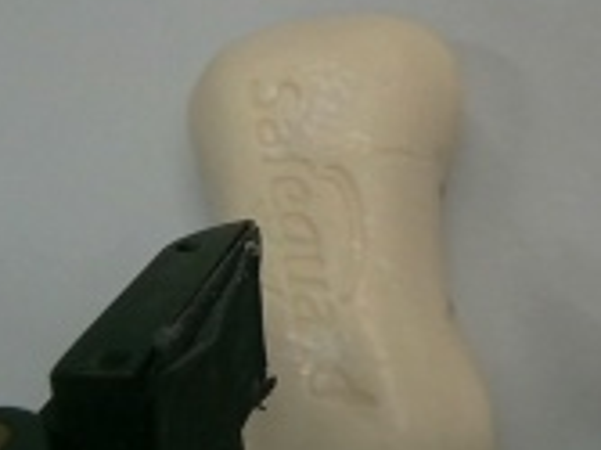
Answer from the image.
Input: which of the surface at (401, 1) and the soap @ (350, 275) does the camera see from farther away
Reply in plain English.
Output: Probably the surface at (401, 1).
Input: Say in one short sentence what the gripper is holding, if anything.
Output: The gripper doesn't appear to be holding anything, though its dark jaw is right by the soap.
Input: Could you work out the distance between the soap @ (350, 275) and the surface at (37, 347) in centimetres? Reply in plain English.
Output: About 7.9 cm, straight-line.
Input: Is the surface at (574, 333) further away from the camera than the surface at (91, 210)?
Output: No
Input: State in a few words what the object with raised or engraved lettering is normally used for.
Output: Washing hands and body
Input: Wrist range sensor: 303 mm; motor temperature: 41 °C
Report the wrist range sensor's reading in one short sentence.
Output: The wrist range sensor reads 303 mm.
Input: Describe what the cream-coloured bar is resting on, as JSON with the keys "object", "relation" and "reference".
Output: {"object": "cream-coloured bar", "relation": "on", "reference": "plain grey surface"}
